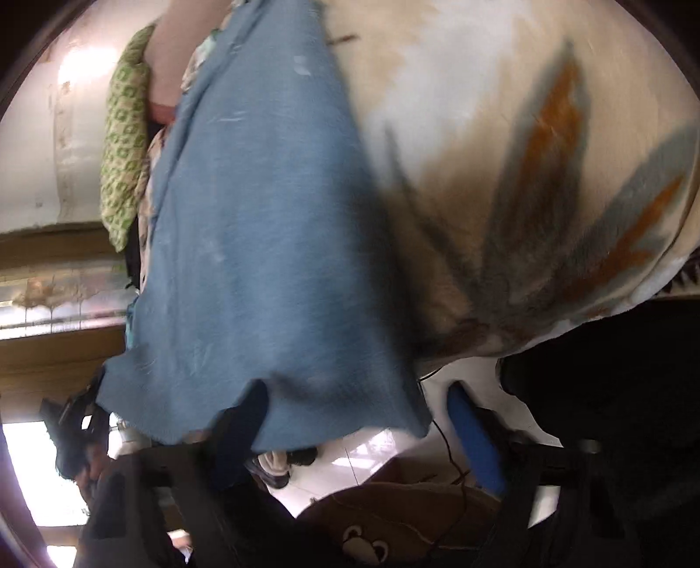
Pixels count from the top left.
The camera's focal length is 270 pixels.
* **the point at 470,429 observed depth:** 8 cm
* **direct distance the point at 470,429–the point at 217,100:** 27 cm
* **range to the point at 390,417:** 8 cm
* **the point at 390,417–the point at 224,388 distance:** 11 cm
